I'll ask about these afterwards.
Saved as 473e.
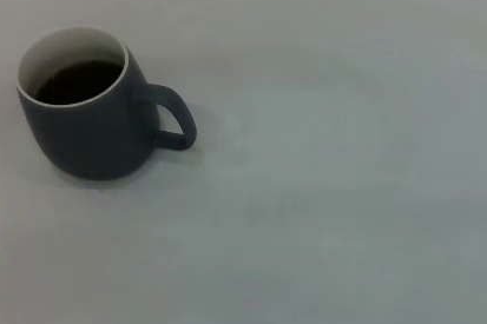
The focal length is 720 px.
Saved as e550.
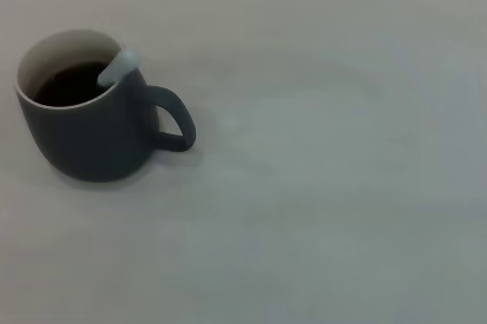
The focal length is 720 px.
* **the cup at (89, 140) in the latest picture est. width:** 9.4 centimetres
